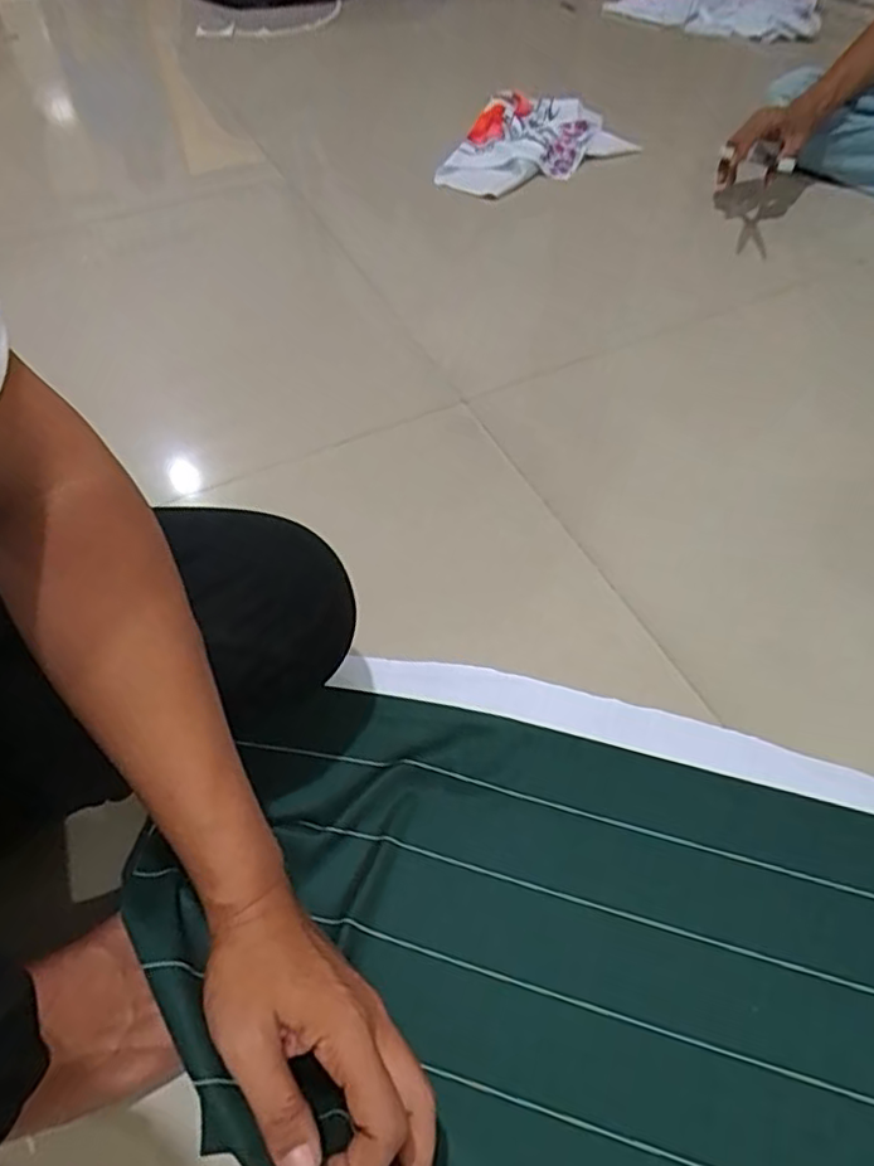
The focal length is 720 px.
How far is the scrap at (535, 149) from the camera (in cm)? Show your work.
Edges: (437, 186), (618, 136)
Physical size ≈ 29.5 cm
Apparent size = √((618 − 437)² + (186 − 136)²) = 188 px
Distance from the camera = focal length × physical size / apparent size = 720 × 29.5 / 188 = 113.0 cm
